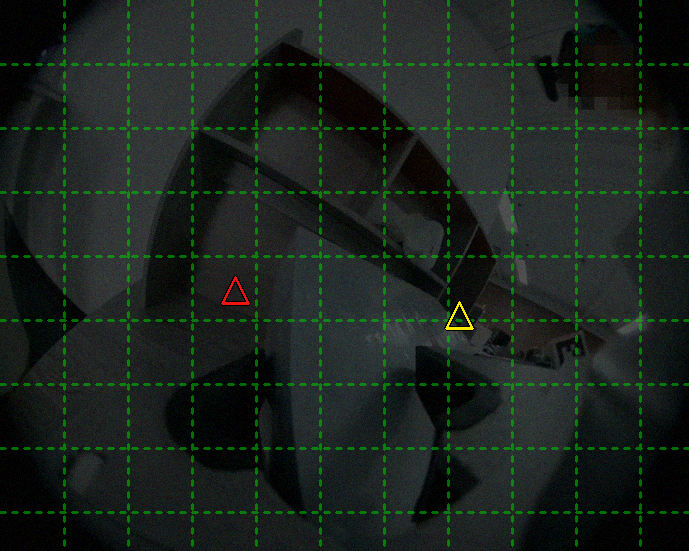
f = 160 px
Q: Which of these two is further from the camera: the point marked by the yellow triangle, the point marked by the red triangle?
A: The point marked by the yellow triangle
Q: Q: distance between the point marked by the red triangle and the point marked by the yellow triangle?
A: Around 74.7 cm
